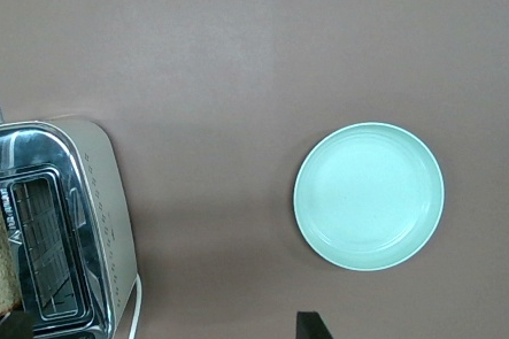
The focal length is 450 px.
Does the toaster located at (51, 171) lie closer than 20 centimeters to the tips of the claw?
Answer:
No.
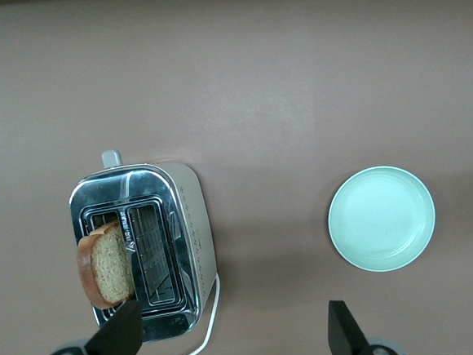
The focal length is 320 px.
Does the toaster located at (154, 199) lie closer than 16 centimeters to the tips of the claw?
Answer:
No.
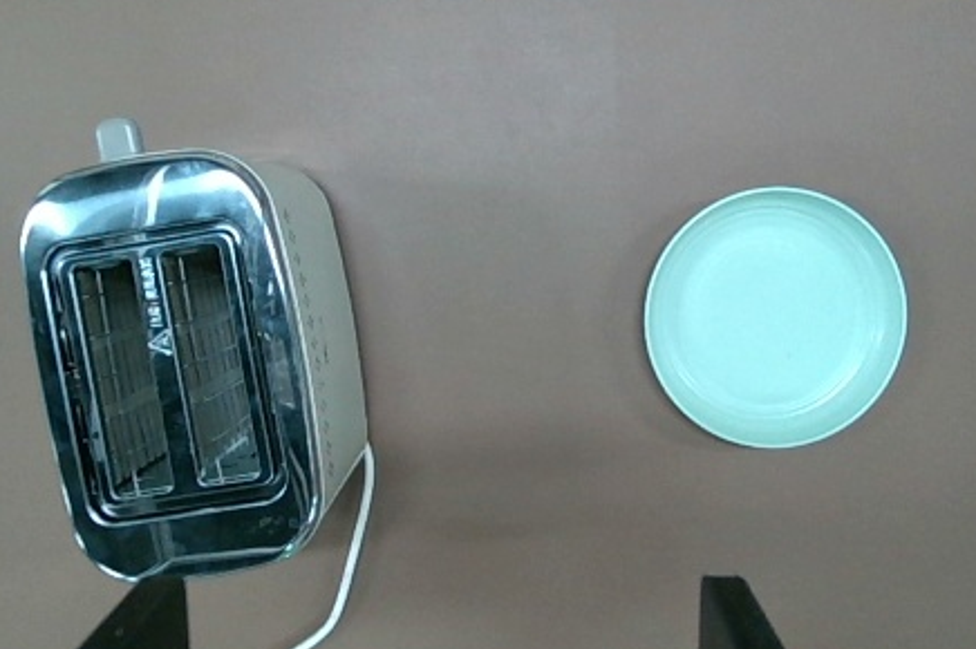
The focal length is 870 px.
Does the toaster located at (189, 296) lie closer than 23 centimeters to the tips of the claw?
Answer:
No.
